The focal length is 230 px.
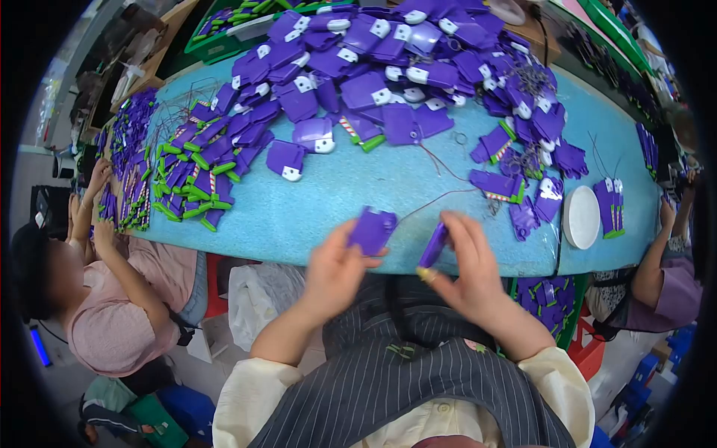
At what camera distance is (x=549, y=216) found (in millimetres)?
278

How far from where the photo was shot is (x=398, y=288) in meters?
0.399

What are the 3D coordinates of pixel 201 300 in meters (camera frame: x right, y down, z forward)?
(-0.526, 0.240, 0.591)

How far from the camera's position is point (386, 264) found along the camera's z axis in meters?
0.310

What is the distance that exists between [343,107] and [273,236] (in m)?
0.218

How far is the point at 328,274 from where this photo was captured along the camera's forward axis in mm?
246

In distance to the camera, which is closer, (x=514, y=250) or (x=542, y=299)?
(x=514, y=250)

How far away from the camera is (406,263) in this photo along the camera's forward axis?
314 mm

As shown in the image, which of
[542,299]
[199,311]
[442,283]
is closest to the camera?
[442,283]

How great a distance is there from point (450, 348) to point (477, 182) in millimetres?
224

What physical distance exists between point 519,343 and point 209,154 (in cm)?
52.3

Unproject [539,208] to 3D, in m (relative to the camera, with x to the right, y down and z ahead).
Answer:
(0.282, -0.030, 0.280)

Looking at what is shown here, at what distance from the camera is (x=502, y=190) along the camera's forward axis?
283 mm

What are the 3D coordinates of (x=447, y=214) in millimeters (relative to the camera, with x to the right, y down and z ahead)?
(95, -15, 241)

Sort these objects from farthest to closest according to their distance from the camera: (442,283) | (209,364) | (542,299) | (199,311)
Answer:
(209,364), (199,311), (542,299), (442,283)

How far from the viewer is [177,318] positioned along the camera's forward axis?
505 millimetres

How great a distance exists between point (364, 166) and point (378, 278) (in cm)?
23.7

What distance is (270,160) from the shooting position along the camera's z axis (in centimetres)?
31.0

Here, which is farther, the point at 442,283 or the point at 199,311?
the point at 199,311

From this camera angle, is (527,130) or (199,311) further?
(199,311)

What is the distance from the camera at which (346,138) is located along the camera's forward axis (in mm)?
312

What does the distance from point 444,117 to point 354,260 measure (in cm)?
23.6

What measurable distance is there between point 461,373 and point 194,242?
48.2cm
